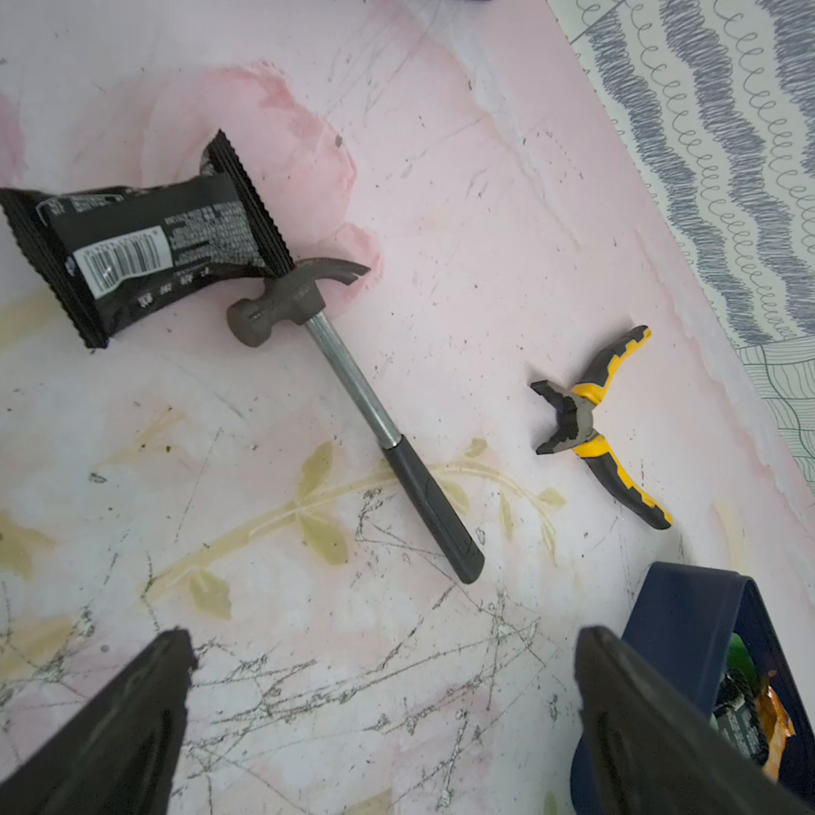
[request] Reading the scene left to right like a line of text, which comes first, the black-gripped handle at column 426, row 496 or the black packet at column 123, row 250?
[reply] The black packet.
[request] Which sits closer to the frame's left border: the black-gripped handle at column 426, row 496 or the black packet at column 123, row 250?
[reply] The black packet.
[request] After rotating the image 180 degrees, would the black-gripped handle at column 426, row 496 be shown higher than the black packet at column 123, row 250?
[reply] Yes.
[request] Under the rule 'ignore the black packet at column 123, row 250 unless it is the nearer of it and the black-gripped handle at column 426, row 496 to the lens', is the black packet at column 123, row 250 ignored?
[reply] No.
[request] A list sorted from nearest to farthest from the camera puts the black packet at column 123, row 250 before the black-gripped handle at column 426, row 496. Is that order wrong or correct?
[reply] Correct.
